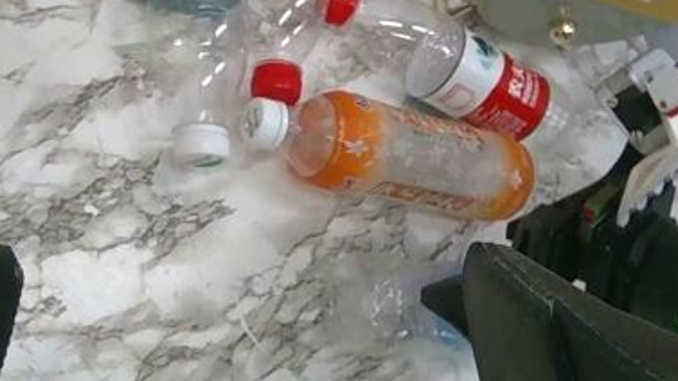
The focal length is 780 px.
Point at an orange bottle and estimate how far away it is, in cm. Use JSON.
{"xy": [367, 148], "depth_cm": 48.1}
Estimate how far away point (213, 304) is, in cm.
46.4
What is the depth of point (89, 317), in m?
0.422
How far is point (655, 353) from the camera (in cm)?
9.2
